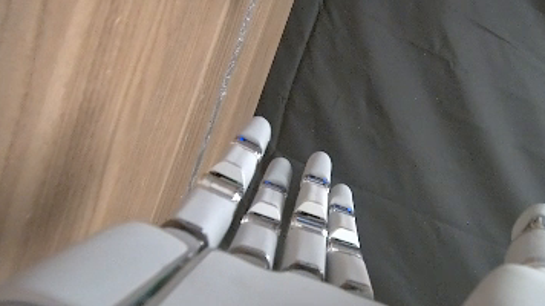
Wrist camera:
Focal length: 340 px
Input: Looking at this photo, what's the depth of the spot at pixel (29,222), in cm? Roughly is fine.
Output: Around 20 cm.
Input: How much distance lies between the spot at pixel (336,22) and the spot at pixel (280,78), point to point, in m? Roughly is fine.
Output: About 0.15 m.
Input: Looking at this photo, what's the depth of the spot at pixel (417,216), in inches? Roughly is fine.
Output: It's 27 in away.
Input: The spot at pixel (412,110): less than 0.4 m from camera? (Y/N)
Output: N.
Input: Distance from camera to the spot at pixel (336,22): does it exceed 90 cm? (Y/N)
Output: N.
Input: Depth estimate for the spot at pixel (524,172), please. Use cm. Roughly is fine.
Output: 66 cm or so.
